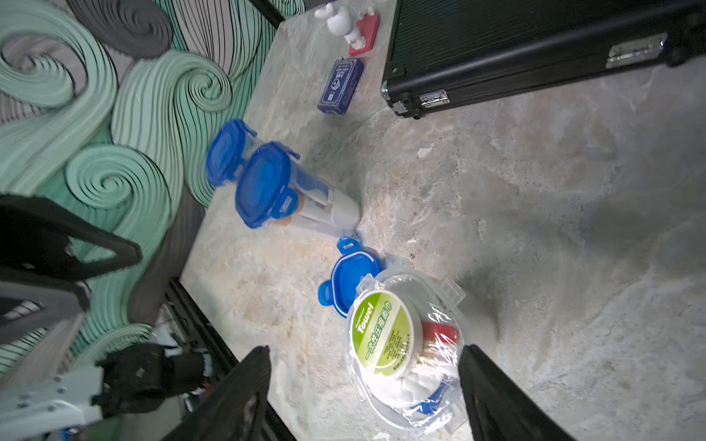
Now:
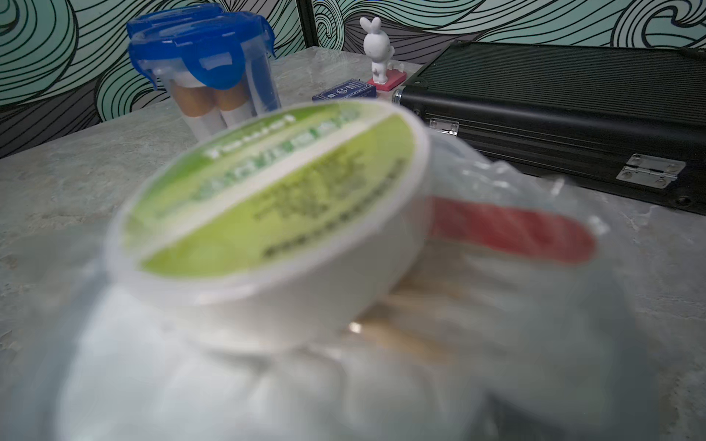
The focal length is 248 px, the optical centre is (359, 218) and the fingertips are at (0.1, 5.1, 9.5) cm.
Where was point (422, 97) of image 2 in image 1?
[405, 83]
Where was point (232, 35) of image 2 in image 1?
[284, 186]
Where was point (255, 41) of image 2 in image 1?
[292, 171]
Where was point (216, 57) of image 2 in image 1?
[284, 203]
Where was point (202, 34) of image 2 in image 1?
[273, 197]
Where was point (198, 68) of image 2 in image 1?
[280, 214]
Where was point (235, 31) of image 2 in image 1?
[283, 182]
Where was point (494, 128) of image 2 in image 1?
[476, 79]
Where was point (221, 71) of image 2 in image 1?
[289, 206]
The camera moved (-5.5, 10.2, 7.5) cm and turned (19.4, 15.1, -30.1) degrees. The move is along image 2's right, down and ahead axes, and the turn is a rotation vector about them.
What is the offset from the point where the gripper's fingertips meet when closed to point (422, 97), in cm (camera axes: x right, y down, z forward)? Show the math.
In image 1: (405, 83)
Lens distortion: small
With the camera's turn undone = (405, 83) rotated by (-19.4, -15.1, 30.1) degrees = (373, 197)
Parallax in y = 197 − 97 = 100 px
Pixels from centre = 197 − 218 = -21 px
Depth = (focal length × move down − pixels from centre × move ahead) ÷ parallax = (248 × 10.2 − (-21) × 7.5) ÷ 100 = (2529.6 − (-157.5)) ÷ 100 = 2687.1 ÷ 100 = 26.9 cm
Right of the camera ≈ 6.8 cm
Down from the camera ≈ -12.1 cm
From the fingertips = (right, down, depth) − fingertips = (6.8, -12.1, 26.9) − (0.1, 5.1, 9.5) = (6.7, -17.2, 17.4) cm
Between the fingers? no
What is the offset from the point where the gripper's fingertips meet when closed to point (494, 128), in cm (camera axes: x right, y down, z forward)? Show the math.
In image 1: (476, 79)
Lens distortion: small
With the camera's turn undone = (476, 79) rotated by (-19.4, -15.1, 30.1) degrees = (424, 226)
Parallax in y = 226 − 128 = 98 px
Pixels from centre = 226 − 218 = 8 px
Depth = (focal length × move down − pixels from centre × move ahead) ÷ parallax = (248 × 10.2 − 8 × 7.5) ÷ 98 = (2529.6 − 60) ÷ 98 = 2469.6 ÷ 98 = 25.2 cm
Right of the camera ≈ 13.7 cm
Down from the camera ≈ -8.5 cm
From the fingertips = (right, down, depth) − fingertips = (13.7, -8.5, 25.2) − (0.1, 5.1, 9.5) = (13.6, -13.6, 15.7) cm
Between the fingers? no
